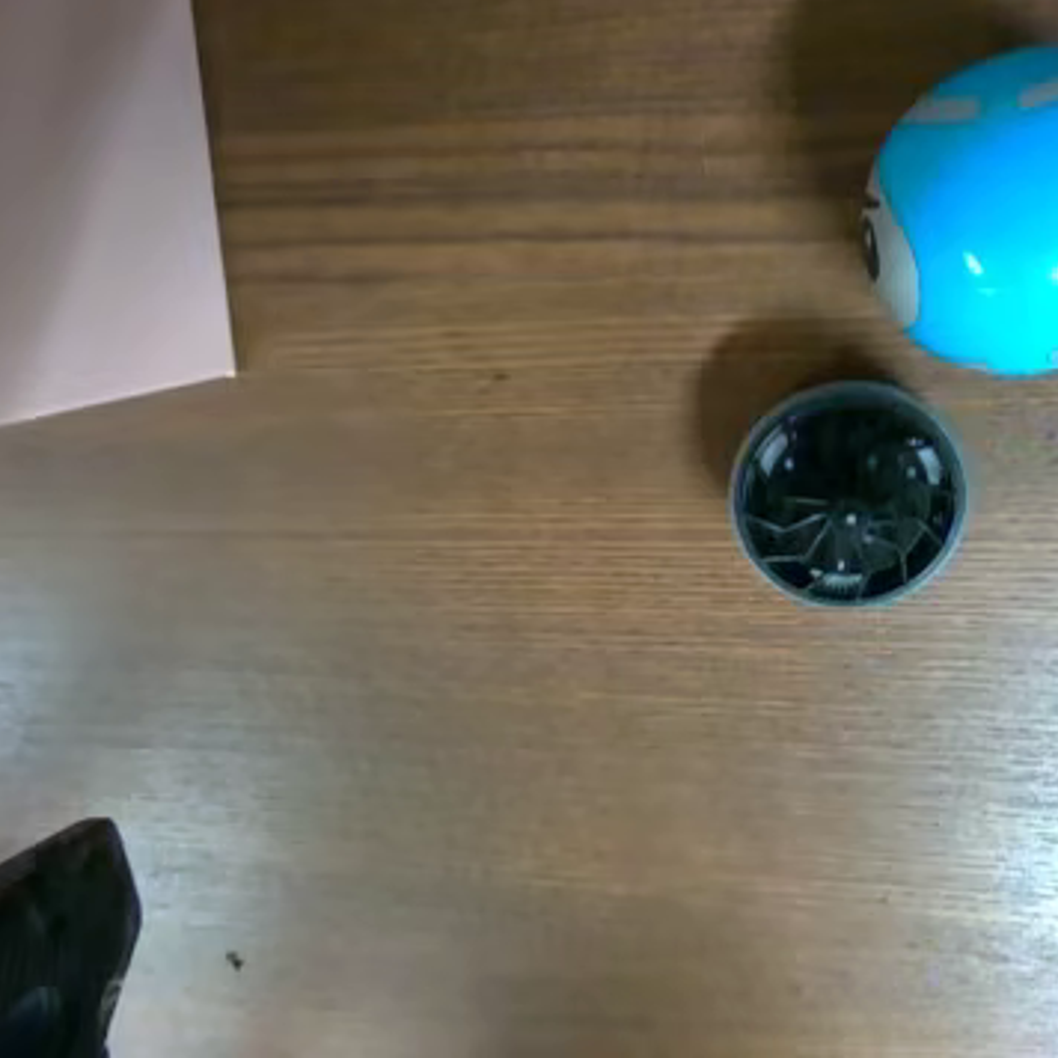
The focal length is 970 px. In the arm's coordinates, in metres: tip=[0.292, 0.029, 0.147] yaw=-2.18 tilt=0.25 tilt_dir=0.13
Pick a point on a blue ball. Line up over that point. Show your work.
Blue ball: at (1038, 185)
Spot straight below the gripper: (706, 506)
Offset right in the picture ≈ 0.058 m
Offset up in the picture ≈ 0.072 m
Picture right, in the arm's axes = (cos(yaw), sin(yaw)) = (cos(-2.18), sin(-2.18)) = (-0.572, -0.820)
Picture up, in the arm's axes = (-sin(yaw), cos(yaw)) = (0.820, -0.572)
Move = offset right × picture right + offset up × picture up = 0.058 × (-0.572, -0.820) + 0.072 × (0.820, -0.572) = (0.026, -0.089) m
Goal = tip + move = (0.292, 0.029) + (0.026, -0.089) = (0.318, -0.060) m
Distance to move = √(0.026² + (-0.089)²) = 0.093 m
Lined up to begin with (within 0.02 m)? 0.093 ≥ 0.02, so no
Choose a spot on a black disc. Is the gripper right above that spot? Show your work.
Black disc: at (848, 482)
Spot straight below the gripper: (706, 506)
Offset right in the picture ≈ 0.032 m
Offset up in the picture ≈ 0.013 m
Picture right, in the arm's axes = (cos(yaw), sin(yaw)) = (cos(-2.18), sin(-2.18)) = (-0.572, -0.820)
Picture up, in the arm's axes = (-sin(yaw), cos(yaw)) = (0.820, -0.572)
Move = offset right × picture right + offset up × picture up = 0.032 × (-0.572, -0.820) + 0.013 × (0.820, -0.572) = (-0.008, -0.034) m
Goal = tip + move = (0.292, 0.029) + (-0.008, -0.034) = (0.284, -0.005) m
Distance to move = √((-0.008)² + (-0.034)²) = 0.035 m
Lined up (within 0.02 m)? 0.035 ≥ 0.02, so no
